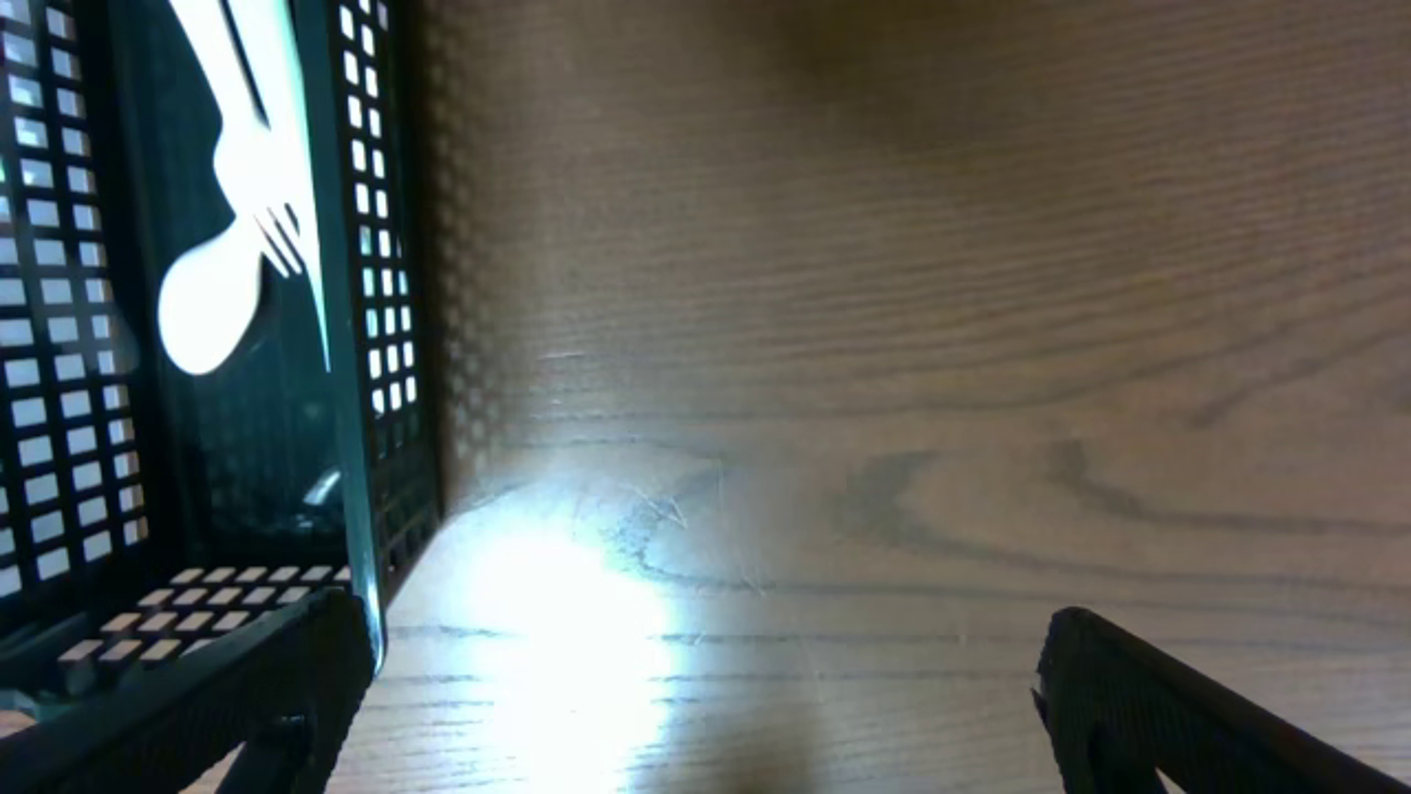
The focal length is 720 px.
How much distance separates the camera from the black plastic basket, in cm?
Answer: 26.7
